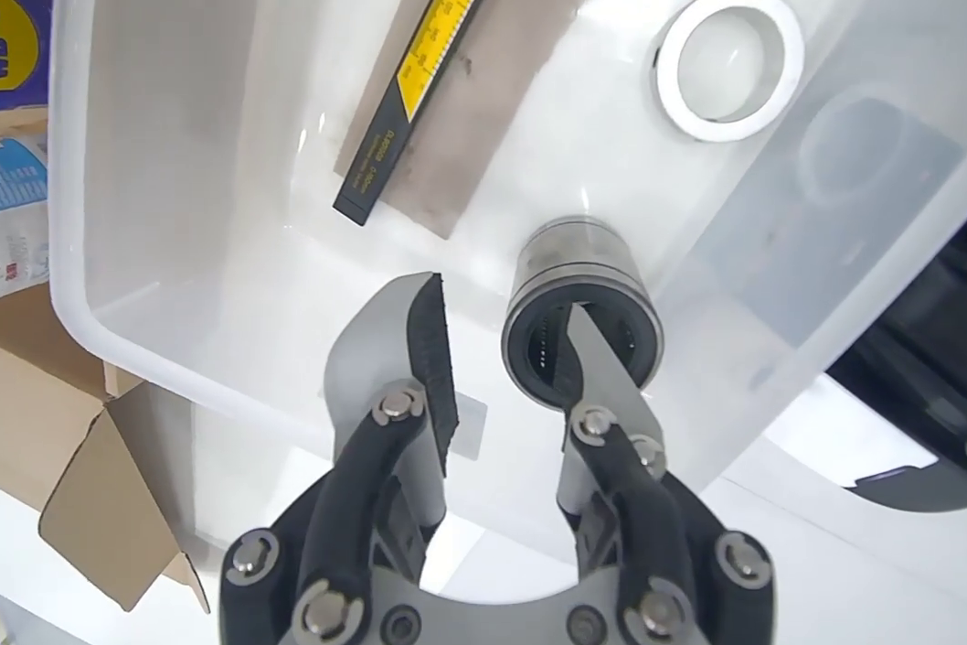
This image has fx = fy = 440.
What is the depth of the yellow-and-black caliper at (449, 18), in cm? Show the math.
Physical size ≈ 1.6 cm
Endpoints: (427, 6), (466, 28)
Size in pixels = sqrt((466 - 427)^2 + (28 - 6)^2) = 45 px
Depth = focal length * physical size / size in pixels = 440 * 1.6 / 45 = 15.6 cm
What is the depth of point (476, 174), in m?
0.187
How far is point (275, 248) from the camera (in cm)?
21.5
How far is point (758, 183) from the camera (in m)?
0.174
